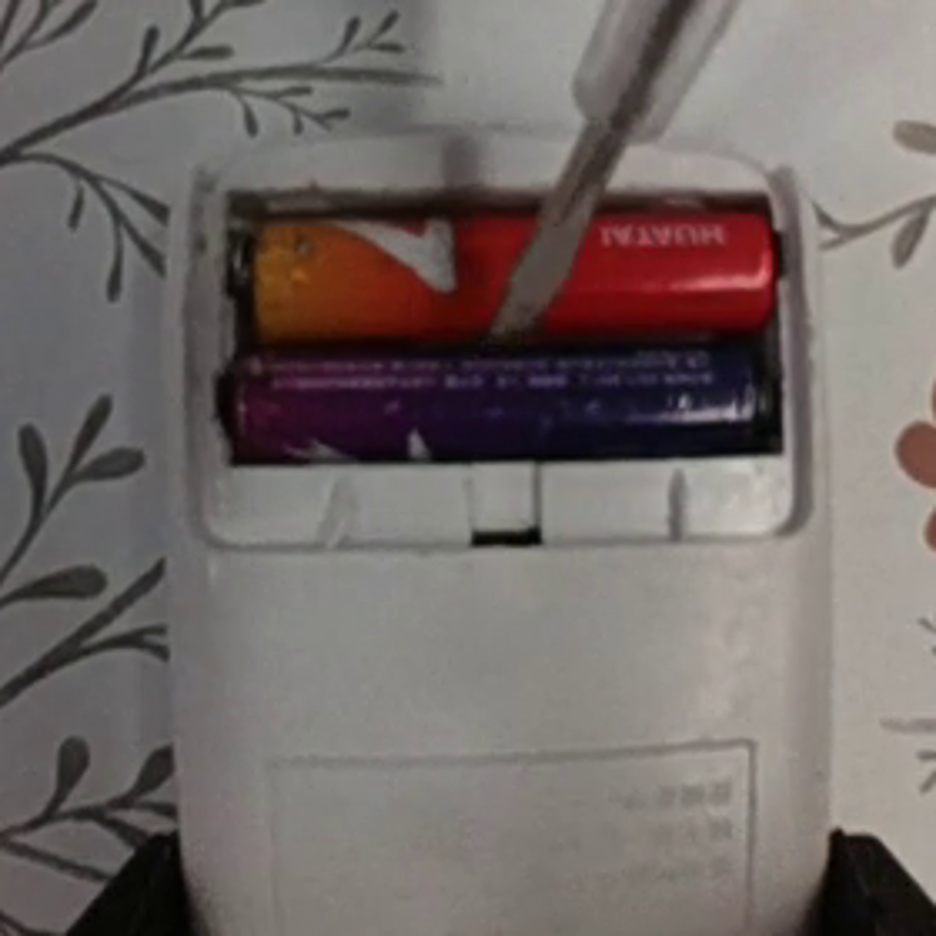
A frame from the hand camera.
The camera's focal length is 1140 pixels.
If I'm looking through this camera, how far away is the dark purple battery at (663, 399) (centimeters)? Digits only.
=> 8.9
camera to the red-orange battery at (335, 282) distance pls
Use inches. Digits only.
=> 3.5
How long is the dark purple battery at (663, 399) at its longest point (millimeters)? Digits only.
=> 43
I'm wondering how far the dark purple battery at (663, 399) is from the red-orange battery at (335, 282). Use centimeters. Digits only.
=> 2.8
